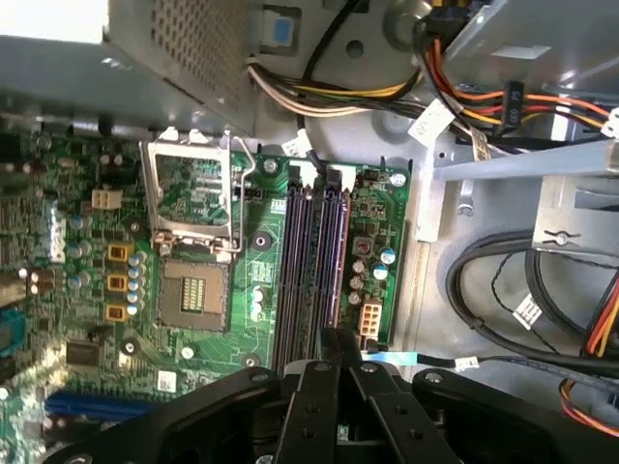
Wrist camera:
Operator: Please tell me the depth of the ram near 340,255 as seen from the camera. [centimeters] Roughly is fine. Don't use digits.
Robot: twenty-one centimetres
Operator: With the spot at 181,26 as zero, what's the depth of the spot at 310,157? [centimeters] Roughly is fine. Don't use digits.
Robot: ten centimetres
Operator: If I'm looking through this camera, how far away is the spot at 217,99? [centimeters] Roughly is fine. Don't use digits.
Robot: fifteen centimetres
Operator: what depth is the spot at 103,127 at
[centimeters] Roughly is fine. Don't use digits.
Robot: twenty-two centimetres
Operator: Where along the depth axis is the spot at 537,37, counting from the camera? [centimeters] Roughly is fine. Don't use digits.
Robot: thirteen centimetres
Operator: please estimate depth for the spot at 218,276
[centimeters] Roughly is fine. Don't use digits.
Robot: twenty-two centimetres
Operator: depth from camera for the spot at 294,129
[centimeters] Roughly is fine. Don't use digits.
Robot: twenty-two centimetres
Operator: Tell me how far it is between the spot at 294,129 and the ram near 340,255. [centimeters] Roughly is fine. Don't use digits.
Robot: eight centimetres
